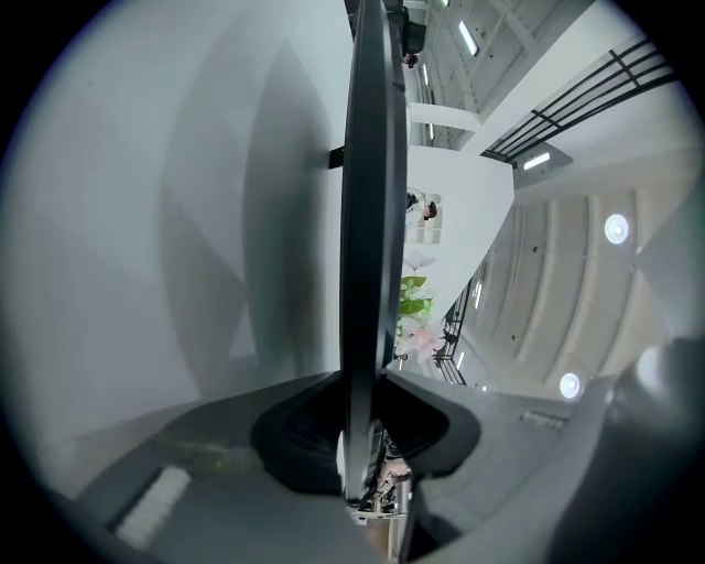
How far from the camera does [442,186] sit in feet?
8.098

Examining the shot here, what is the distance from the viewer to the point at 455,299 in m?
3.048

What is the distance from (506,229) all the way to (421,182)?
4.757 m

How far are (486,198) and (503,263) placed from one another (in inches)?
152.21

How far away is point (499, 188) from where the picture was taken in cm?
230.5

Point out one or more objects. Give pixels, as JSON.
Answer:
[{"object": "keyboard", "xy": [369, 219]}]

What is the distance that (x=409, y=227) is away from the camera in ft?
8.969

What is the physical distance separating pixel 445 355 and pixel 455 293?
2713 mm

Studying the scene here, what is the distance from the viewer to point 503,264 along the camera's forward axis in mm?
4811

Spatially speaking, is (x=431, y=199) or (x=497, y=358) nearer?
(x=431, y=199)

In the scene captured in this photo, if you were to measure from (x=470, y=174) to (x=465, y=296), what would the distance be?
3249mm

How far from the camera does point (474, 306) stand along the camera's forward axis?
6.154 meters

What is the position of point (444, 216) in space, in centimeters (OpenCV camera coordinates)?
(155.2, -122.7, 261.2)

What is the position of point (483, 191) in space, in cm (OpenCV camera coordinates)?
(232.7, -174.7, 237.7)

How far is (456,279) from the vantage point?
9.602ft

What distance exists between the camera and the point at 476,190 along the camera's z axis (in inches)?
94.15

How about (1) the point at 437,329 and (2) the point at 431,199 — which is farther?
(2) the point at 431,199
